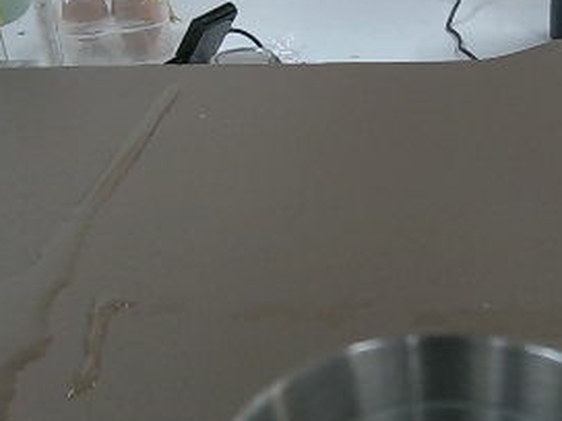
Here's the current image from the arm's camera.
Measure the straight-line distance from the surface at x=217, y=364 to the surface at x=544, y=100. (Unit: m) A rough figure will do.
0.23 m
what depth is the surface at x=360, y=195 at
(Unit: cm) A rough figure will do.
39 cm
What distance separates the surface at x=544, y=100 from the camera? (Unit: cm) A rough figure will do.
45 cm
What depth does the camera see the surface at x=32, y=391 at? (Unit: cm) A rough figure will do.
30 cm
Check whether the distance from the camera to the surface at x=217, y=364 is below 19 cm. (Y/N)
N
